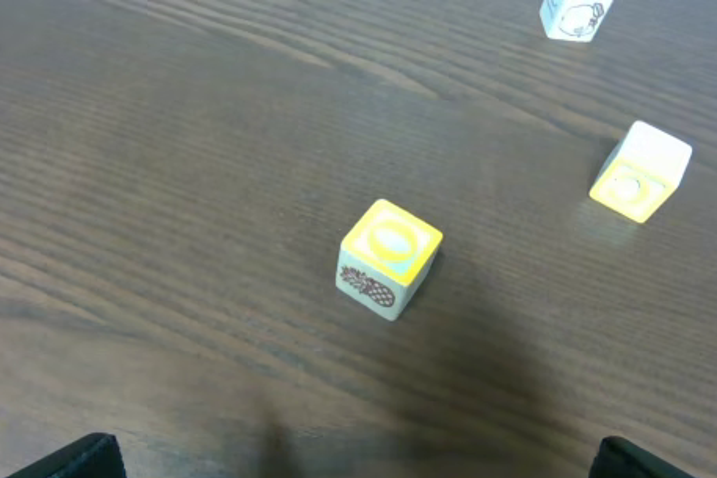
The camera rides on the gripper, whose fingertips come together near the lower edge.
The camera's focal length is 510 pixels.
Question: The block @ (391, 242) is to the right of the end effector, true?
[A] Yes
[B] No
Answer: A

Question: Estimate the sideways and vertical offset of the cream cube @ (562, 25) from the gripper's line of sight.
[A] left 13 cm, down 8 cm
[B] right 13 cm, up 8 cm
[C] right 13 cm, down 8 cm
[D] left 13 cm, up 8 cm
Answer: B

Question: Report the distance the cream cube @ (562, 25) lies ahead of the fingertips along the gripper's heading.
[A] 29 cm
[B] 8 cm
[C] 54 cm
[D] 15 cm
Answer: A

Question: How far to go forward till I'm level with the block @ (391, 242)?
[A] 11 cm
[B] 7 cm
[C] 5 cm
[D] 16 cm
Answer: A

